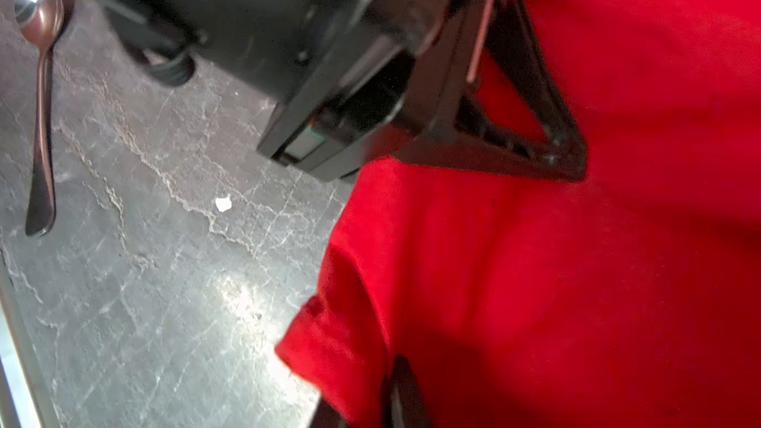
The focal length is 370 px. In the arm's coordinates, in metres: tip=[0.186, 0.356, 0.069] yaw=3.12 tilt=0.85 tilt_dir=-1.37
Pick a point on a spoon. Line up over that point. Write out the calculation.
Spoon: pixel (38, 0)
Where the gripper would land: (396, 356)
Gap right in the image ≈ -0.221 m
Gap up in the image ≈ 0.194 m
Image right, in the arm's axes = (cos(yaw), sin(yaw)) = (cos(3.12), sin(3.12)) = (-1.000, 0.022)
Image up, in the arm's axes = (-sin(yaw), cos(yaw)) = (-0.022, -1.000)
Move = gap right × image right + gap up × image up = -0.221 × (-1.000, 0.022) + 0.194 × (-0.022, -1.000) = (0.217, -0.199) m
Target = tip + move = (0.186, 0.356) + (0.217, -0.199) = (0.403, 0.157) m
Distance to move = √(0.217² + (-0.199)²) = 0.294 m
Lined up before the move (within 0.02 m)? 0.294 ≥ 0.02, so no
